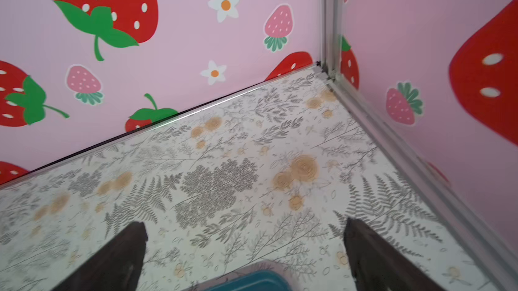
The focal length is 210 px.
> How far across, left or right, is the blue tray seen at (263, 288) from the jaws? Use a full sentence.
The left-right offset of the blue tray seen at (263, 288) with respect to the end effector is 2.2 centimeters to the right.
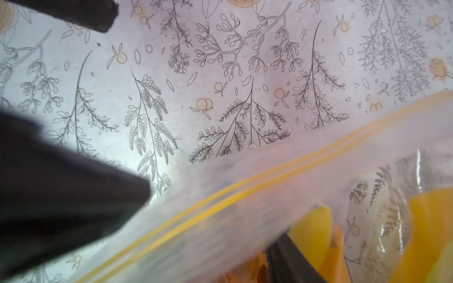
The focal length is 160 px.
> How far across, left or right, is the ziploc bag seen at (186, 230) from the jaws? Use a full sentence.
The left-right offset of the ziploc bag seen at (186, 230) with respect to the end effector is 3.0 centimeters to the left.
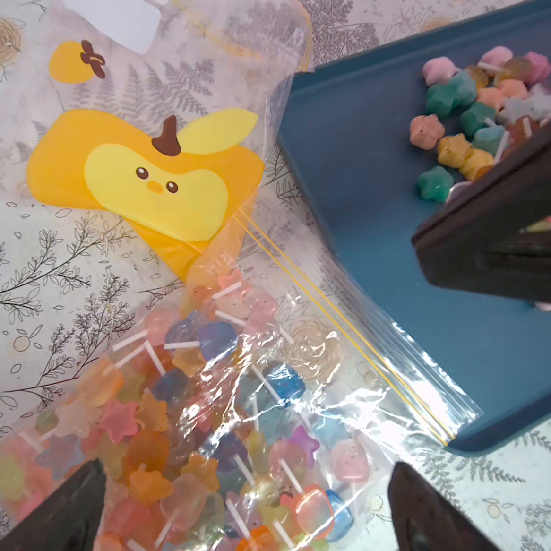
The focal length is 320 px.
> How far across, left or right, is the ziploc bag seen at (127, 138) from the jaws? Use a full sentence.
The left-right offset of the ziploc bag seen at (127, 138) with respect to the end effector is 7.1 centimeters to the left.
